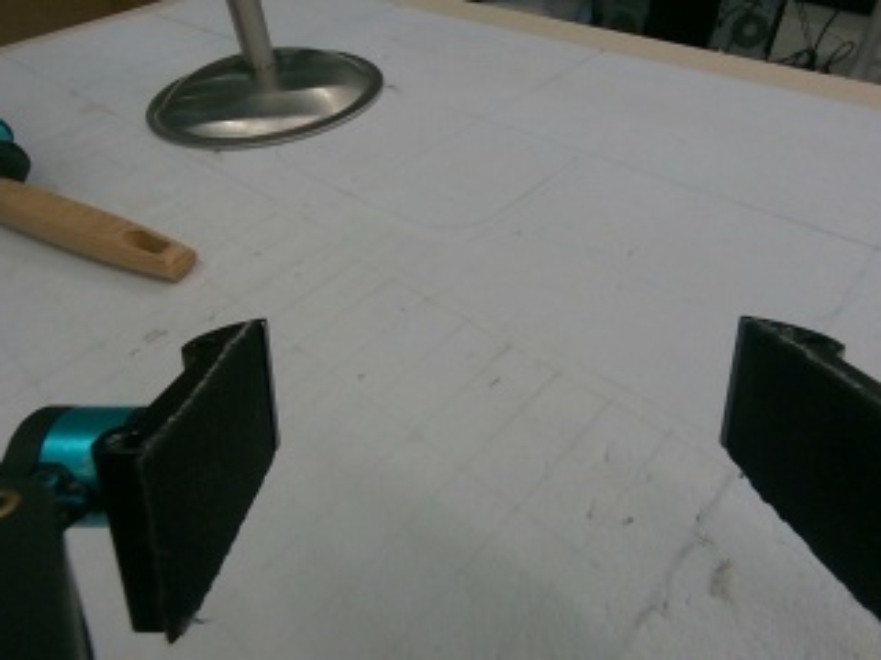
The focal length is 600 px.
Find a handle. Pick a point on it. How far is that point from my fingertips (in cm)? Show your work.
Where the fingertips would meet: pixel (484, 364), depth: about 11.2 cm
Handle: pixel (83, 226), depth: about 25.3 cm
Ahead = object depth - fingertip depth = 25.3 - 11.2 = 14.1 cm
Right of the fingertips: about -15.9 cm
Down from the fingertips: about -5.0 cm
Straight-line distance = sqrt(ahead^2 + right^2 + down^2) = sqrt(14.1^2 + (-15.9)^2 + (-5.0)^2) = 21.8 cm
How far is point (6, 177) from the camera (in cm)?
28.9
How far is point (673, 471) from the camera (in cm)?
16.7
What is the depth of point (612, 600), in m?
0.14
